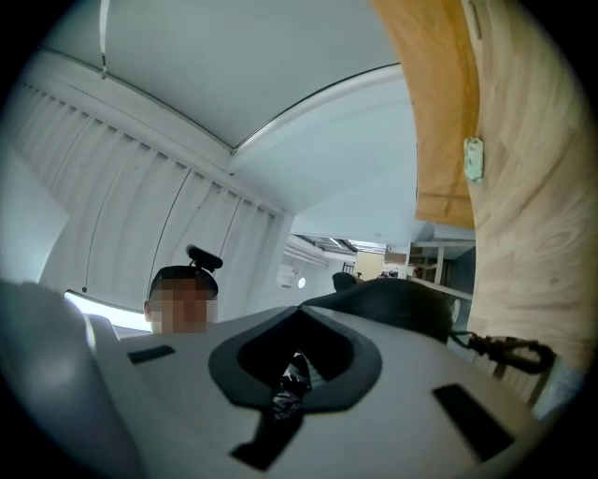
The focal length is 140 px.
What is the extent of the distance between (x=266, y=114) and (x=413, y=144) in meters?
0.95

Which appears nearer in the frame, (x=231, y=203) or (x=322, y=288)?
(x=231, y=203)

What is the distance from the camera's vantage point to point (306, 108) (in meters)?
0.62

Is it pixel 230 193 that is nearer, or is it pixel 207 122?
pixel 207 122

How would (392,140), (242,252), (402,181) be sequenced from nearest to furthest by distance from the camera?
(392,140)
(402,181)
(242,252)

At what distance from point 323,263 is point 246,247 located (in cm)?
436.4

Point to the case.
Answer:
[392,302]

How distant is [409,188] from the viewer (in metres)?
0.86

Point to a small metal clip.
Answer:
(509,351)

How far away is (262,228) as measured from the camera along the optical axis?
6.829 feet

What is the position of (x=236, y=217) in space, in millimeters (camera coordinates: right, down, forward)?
(-817, -244, 1760)

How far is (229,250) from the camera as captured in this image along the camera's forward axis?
5.684 ft

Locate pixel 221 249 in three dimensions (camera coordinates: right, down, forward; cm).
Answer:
(-97.6, 17.0, 165.3)

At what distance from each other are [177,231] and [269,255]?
4.031ft

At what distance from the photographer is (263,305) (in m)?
1.96

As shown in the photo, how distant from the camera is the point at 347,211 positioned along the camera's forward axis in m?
1.60

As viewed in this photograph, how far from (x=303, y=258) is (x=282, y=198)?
363.6cm

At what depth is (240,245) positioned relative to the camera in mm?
1848

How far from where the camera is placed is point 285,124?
27.65 inches
